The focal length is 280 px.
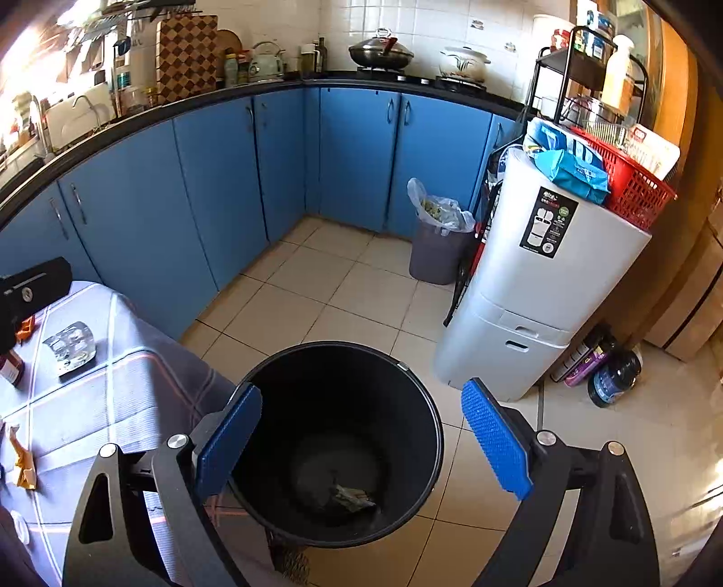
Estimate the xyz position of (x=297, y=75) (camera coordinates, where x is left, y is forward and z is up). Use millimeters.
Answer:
(357, 1117, 1293)

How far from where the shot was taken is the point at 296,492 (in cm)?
36.1

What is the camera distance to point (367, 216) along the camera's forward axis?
135.5cm

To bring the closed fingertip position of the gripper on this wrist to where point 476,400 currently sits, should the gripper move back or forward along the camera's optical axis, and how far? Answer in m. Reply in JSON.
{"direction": "back", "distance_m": 0.032}

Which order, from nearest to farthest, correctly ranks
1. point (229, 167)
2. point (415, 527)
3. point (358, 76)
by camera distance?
point (415, 527), point (229, 167), point (358, 76)

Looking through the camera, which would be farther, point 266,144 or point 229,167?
point 266,144

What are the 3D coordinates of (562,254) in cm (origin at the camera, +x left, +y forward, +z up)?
(-39.7, 43.7, 10.3)

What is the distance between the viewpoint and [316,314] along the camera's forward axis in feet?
3.42

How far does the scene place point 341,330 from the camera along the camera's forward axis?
100.3 centimetres

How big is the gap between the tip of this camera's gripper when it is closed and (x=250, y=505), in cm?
18.5

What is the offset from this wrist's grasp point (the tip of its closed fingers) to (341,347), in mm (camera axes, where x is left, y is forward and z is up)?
(23, 178, -8)

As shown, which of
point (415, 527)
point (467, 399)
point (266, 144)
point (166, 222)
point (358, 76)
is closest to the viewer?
point (467, 399)

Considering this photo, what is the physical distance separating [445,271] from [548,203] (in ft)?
2.49

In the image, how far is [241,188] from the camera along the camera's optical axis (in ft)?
3.03

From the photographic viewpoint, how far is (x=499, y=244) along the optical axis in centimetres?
52.9

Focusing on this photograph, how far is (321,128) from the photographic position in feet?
3.58

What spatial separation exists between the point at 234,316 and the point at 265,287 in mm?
188

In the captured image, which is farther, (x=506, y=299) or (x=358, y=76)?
(x=358, y=76)

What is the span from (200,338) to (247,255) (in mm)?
419

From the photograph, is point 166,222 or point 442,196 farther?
point 442,196

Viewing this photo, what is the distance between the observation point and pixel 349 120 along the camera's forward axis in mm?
1022

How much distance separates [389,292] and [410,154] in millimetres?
612

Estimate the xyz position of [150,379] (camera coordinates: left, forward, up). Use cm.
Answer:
(18.4, 18.5, -6.4)

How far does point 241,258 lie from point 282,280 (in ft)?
0.68

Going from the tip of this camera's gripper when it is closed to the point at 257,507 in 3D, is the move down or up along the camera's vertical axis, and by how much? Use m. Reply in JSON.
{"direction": "down", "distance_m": 0.155}

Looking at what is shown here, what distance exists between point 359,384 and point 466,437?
0.58m

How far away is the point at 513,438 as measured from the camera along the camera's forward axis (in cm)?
6.9
